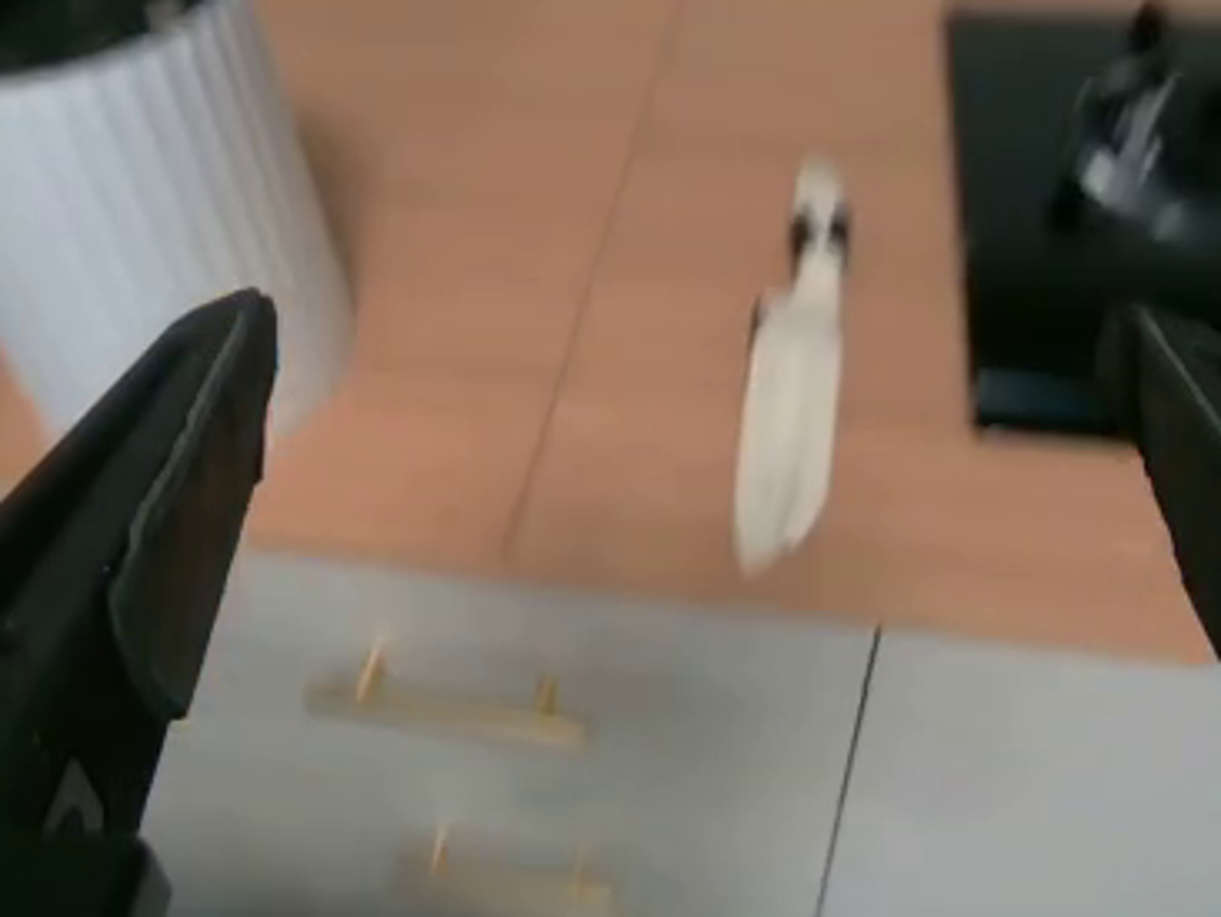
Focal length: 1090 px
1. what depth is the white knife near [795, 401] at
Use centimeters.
Measured from the camera, the white knife near [795, 401] is 50 cm away.
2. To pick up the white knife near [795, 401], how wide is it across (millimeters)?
For the white knife near [795, 401], the width is 42 mm.
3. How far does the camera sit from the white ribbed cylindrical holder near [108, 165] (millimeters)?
The range from the camera to the white ribbed cylindrical holder near [108, 165] is 379 mm.
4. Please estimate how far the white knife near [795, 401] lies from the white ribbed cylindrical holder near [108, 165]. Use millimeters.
The vector from the white knife near [795, 401] to the white ribbed cylindrical holder near [108, 165] has a length of 301 mm.
